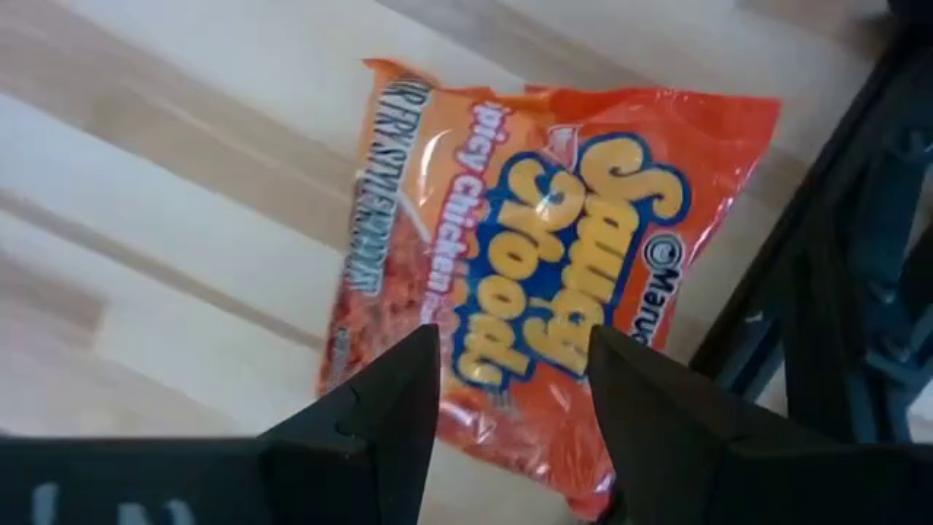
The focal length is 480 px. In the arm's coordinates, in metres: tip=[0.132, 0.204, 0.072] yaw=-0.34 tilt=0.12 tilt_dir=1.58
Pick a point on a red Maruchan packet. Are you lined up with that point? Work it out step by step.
Red Maruchan packet: at (547, 255)
Spot straight below the gripper: (516, 297)
Offset right in the image ≈ 0.008 m
Offset up in the image ≈ 0.012 m
Image right, in the arm's axes = (cos(yaw), sin(yaw)) = (cos(-0.34), sin(-0.34)) = (0.943, -0.333)
Image up, in the arm's axes = (-sin(yaw), cos(yaw)) = (0.333, 0.943)
Move = offset right · image right + offset up · image up = 0.008 · (0.943, -0.333) + 0.012 · (0.333, 0.943) = (0.012, 0.009) m
New position = tip + move = (0.132, 0.204) + (0.012, 0.009) = (0.144, 0.213) m
Length of the move = √(0.012² + 0.009²) = 0.015 m
Lined up (within 0.02 m)? 0.015 < 0.02, so yes
